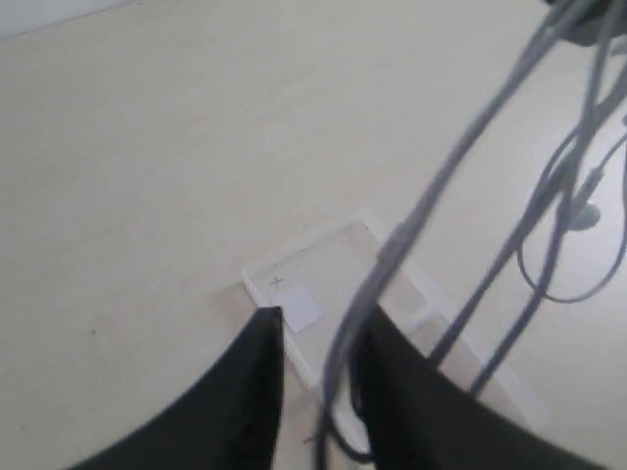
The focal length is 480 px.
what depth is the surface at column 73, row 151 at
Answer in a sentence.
I'd say 39.2 centimeters.

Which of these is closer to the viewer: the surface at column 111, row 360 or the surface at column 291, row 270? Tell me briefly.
The surface at column 111, row 360.

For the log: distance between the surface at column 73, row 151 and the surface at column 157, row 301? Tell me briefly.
About 15.7 centimeters.

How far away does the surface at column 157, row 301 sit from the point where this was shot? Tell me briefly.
Approximately 32.2 centimeters.

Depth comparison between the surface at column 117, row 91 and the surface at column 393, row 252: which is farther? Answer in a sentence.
The farther one is the surface at column 117, row 91.

